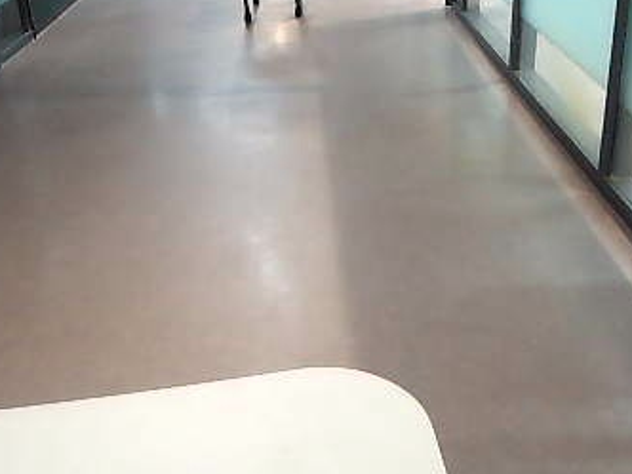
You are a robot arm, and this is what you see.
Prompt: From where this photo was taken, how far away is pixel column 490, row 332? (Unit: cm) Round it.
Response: Roughly 182 centimeters.

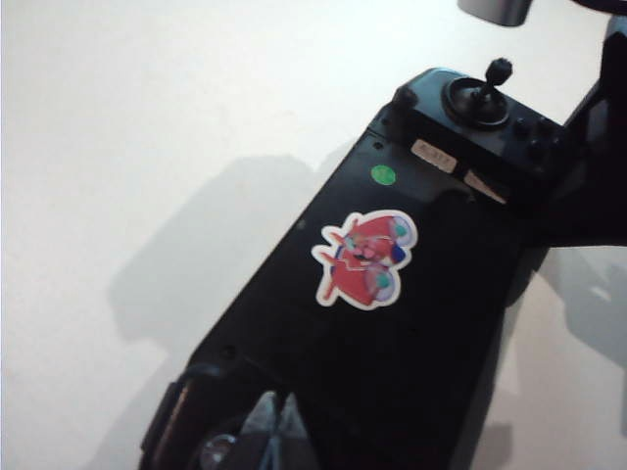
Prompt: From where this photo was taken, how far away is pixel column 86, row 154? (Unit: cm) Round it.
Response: Roughly 17 centimeters.

